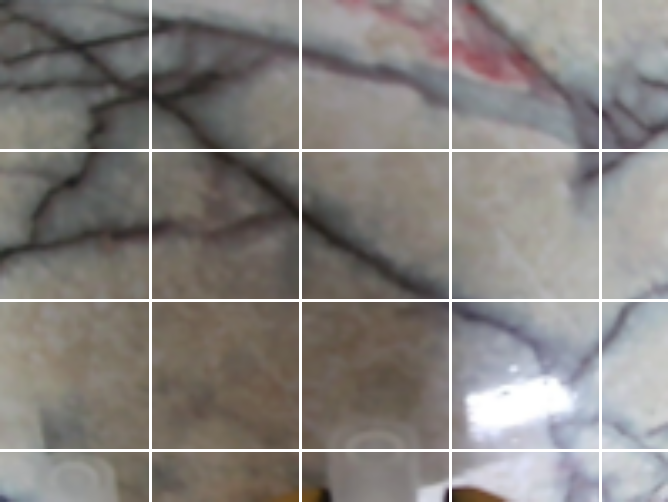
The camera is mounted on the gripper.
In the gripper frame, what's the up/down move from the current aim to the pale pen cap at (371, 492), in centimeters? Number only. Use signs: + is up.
-0.3
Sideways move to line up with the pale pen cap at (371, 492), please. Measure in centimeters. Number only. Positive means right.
+0.2
